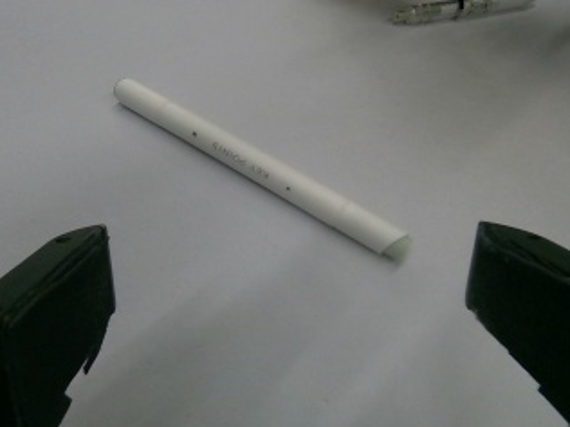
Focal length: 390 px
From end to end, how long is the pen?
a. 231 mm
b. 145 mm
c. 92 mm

b. 145 mm

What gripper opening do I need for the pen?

13 mm

